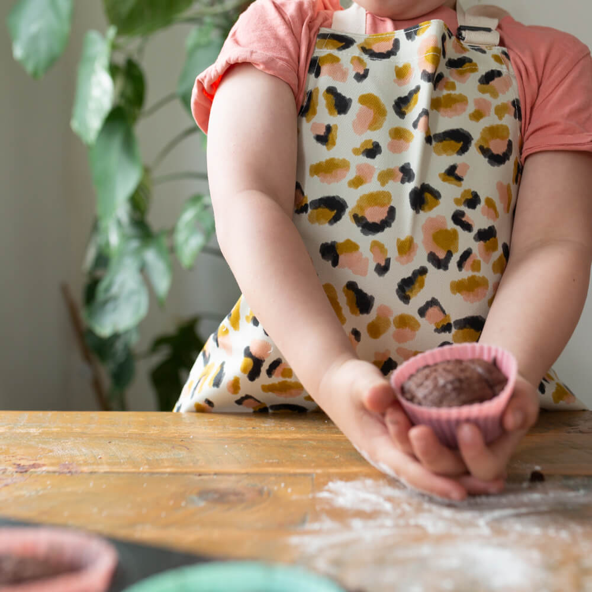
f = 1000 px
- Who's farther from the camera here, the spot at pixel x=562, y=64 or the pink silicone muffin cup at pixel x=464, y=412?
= spot at pixel x=562, y=64
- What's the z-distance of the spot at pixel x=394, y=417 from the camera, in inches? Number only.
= 22.7
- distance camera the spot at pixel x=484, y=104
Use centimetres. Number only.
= 82.2
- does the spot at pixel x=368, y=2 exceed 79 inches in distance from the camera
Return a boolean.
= False
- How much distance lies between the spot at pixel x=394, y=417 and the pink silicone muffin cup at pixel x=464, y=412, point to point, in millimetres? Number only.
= 40
